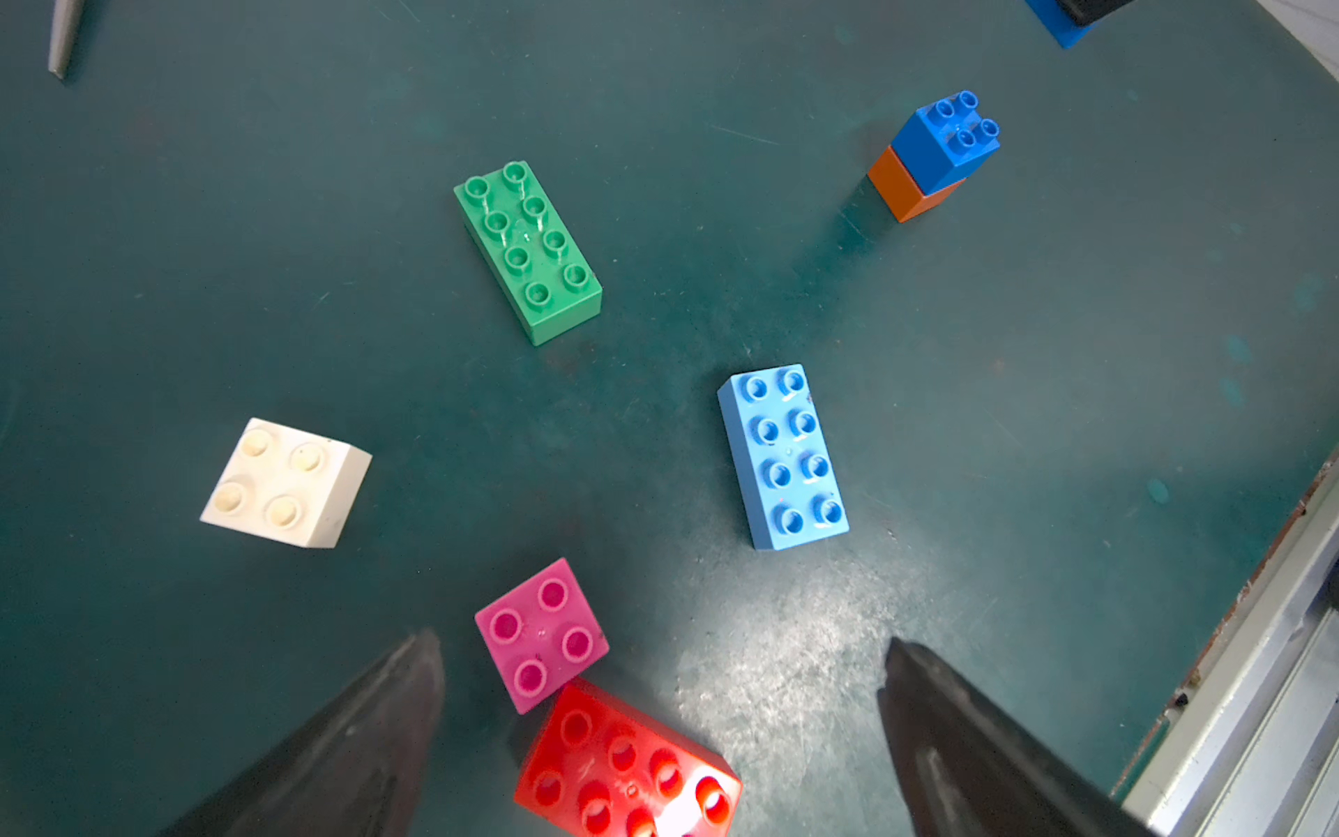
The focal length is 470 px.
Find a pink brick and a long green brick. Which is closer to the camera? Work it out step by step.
Pink brick: pixel (542, 634), depth ≈ 14.5 cm
Long green brick: pixel (530, 251), depth ≈ 17.6 cm
Depths: 14.5 < 17.6
Answer: pink brick
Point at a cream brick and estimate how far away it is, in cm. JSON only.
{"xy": [286, 481], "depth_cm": 14.5}
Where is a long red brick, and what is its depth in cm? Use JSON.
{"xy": [623, 767], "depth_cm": 13.7}
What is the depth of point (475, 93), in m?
0.215
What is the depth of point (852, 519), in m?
0.192
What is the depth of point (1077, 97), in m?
0.287
